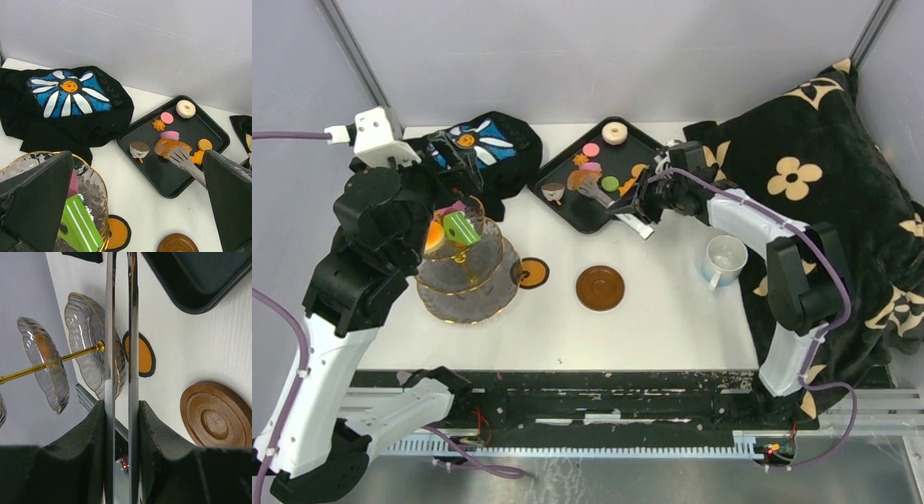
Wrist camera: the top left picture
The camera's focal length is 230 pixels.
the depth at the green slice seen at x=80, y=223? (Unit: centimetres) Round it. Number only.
27
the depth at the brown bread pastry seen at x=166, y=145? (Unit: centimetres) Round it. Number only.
62
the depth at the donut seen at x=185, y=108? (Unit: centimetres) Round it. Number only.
76
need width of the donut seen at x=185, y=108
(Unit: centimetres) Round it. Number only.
7
